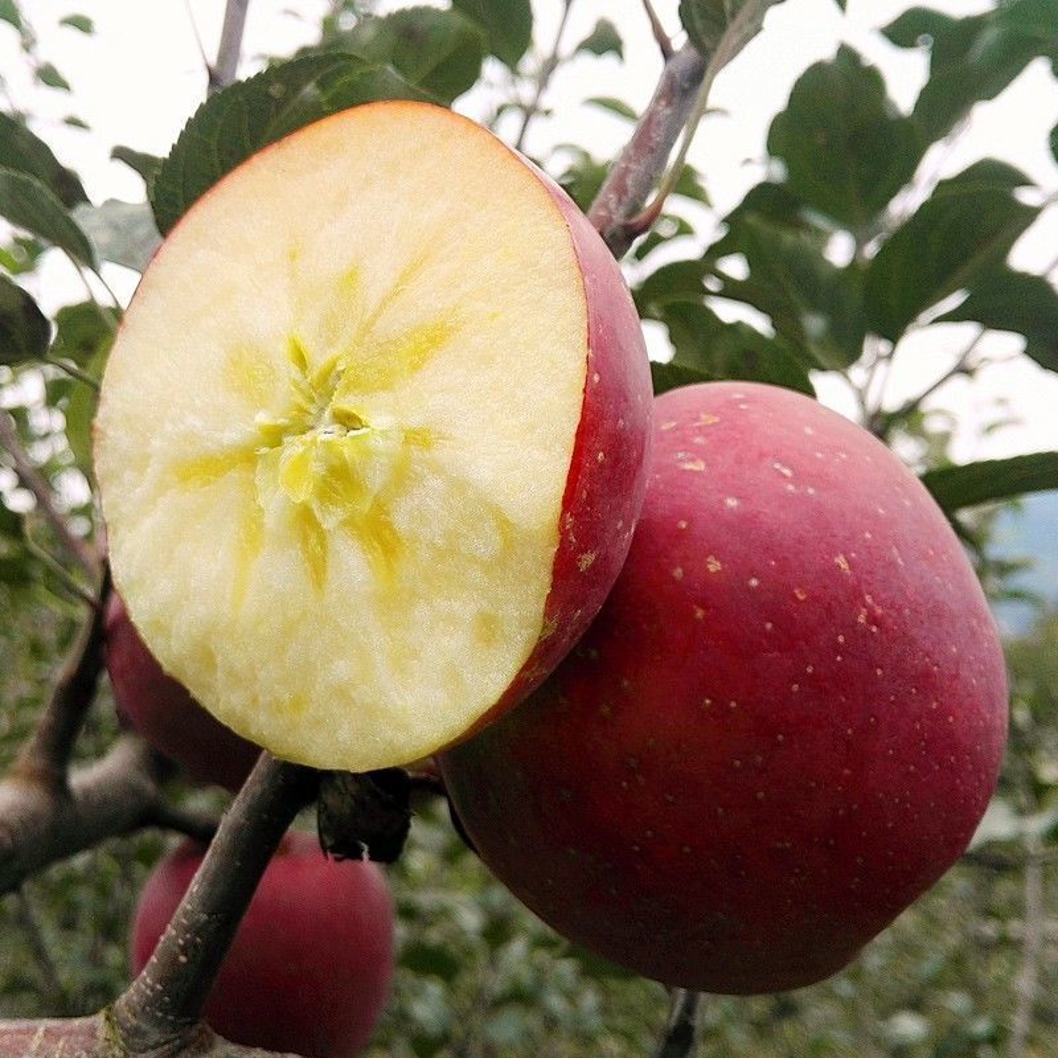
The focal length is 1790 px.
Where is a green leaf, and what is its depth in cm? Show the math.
Position in the image: (263, 122)
Edge pixels: (150, 188), (385, 66)
Size in pixels = sqrt((385 - 150)^2 + (188 - 66)^2) = 265 px
Physical size: about 4.0 cm
Depth = focal length * physical size / size in pixels = 1790 * 4.0 / 265 = 27.0 cm
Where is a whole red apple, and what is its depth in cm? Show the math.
Position in the image: (754, 710)
Edge pixels: (632, 964), (876, 441)
Size in pixels = sqrt((876 - 632)^2 + (964 - 441)^2) = 577 px
Physical size: about 7.7 cm
Depth = focal length * physical size / size in pixels = 1790 * 7.7 / 577 = 23.9 cm
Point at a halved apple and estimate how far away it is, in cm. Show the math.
Position in the image: (370, 435)
Edge pixels: (312, 763), (434, 107)
Size in pixels = sqrt((434 - 312)^2 + (763 - 107)^2) = 667 px
Physical size: about 8.1 cm
Depth = focal length * physical size / size in pixels = 1790 * 8.1 / 667 = 21.7 cm
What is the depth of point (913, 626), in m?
0.24
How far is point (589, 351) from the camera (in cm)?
20.2
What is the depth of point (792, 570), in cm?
23.5
